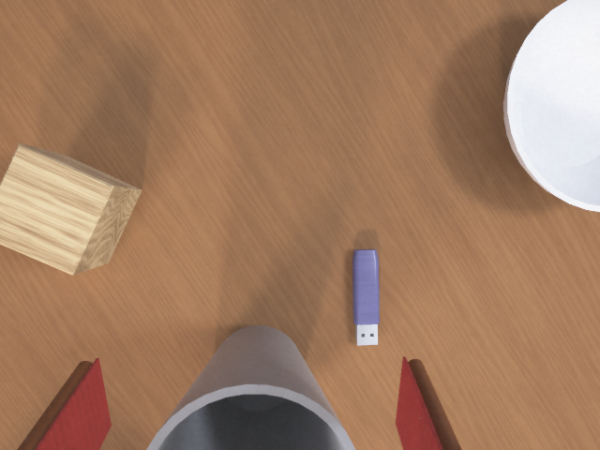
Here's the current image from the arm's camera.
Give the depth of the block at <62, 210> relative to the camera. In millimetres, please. 185
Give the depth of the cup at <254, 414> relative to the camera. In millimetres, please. 232
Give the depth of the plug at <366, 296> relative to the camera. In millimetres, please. 235
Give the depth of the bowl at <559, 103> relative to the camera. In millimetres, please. 243
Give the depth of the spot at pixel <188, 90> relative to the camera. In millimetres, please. 230
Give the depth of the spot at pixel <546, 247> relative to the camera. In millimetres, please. 250
